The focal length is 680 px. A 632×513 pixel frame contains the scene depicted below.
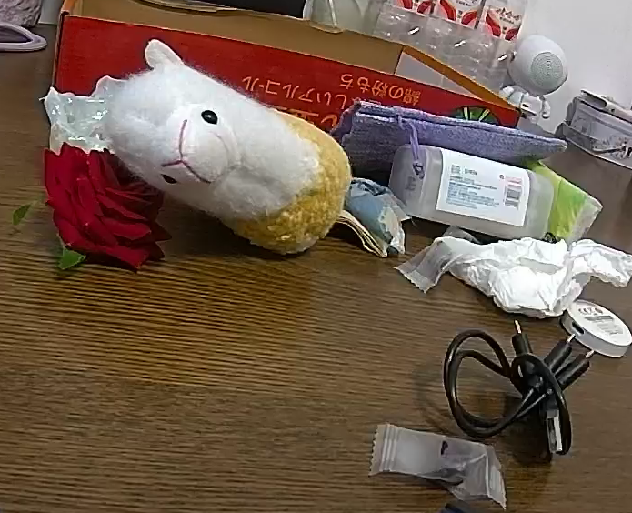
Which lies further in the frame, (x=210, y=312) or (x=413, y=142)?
(x=413, y=142)

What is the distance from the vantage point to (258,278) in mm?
287

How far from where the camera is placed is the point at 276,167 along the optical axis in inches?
10.55

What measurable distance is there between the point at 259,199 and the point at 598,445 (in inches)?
6.61

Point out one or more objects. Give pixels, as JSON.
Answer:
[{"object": "red cardboard box", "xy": [224, 63]}, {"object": "small clear packet", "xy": [437, 463]}, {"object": "coiled black cable", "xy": [515, 390]}]

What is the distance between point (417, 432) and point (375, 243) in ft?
0.471

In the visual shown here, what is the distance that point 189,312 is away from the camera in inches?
9.85

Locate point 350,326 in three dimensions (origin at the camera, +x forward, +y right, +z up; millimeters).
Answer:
(273, 14, -28)

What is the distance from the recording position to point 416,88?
0.450 m

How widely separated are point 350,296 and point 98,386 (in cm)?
12.9

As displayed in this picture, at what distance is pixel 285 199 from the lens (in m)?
0.279

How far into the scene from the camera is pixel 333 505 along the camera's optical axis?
182mm

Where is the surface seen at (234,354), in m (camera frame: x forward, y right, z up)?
(0.234, -0.028, -0.034)

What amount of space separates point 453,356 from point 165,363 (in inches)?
4.27

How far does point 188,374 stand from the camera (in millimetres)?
216

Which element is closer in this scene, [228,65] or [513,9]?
[228,65]

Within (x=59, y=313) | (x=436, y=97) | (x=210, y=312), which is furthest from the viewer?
(x=436, y=97)

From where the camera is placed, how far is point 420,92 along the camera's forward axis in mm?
451
